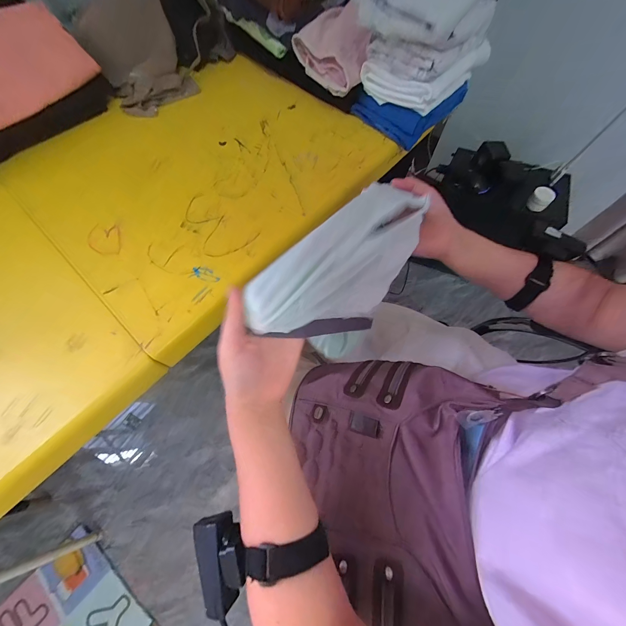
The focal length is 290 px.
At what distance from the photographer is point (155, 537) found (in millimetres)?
832

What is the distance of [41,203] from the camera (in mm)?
413

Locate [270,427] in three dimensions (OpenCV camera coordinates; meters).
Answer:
(-0.040, 0.109, 0.272)

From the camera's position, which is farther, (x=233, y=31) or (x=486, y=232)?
(x=486, y=232)

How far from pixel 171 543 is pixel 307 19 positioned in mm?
1238

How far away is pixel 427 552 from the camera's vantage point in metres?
0.302

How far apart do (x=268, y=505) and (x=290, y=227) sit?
313 millimetres

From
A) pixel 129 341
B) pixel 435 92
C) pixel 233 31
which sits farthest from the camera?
pixel 233 31

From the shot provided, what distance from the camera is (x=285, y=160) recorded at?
431mm

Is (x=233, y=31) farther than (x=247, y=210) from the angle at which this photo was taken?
Yes

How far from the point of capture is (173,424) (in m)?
0.934

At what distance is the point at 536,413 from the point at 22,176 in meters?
0.737

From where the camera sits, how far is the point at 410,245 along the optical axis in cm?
35.9

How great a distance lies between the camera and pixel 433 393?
32.1cm

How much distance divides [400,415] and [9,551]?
1.227 m

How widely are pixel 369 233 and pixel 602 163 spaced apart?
3.114ft

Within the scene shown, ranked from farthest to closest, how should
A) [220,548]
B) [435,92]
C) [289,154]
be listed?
[289,154]
[435,92]
[220,548]

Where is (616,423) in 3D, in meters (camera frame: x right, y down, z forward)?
(0.224, 0.082, 0.211)

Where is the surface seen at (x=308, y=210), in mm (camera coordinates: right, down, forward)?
(-7, -141, 391)

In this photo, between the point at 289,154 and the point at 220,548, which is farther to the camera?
the point at 289,154

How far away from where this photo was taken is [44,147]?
17.41 inches

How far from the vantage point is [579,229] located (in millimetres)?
1003

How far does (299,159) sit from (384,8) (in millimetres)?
183
